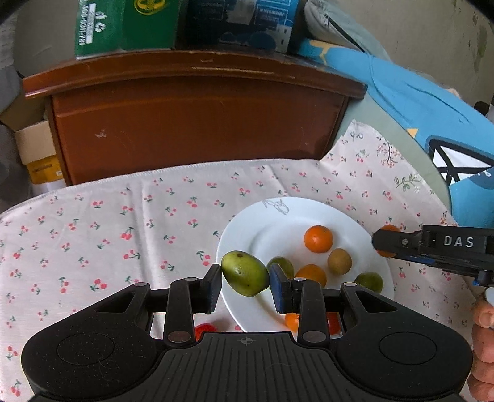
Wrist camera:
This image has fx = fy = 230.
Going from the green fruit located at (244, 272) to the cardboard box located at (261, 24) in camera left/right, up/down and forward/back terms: 3.1 cm right, 43.3 cm up and 22.0 cm forward.
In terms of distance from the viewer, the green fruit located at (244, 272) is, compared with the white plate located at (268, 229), closer.
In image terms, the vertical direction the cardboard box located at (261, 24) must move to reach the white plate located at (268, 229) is down.
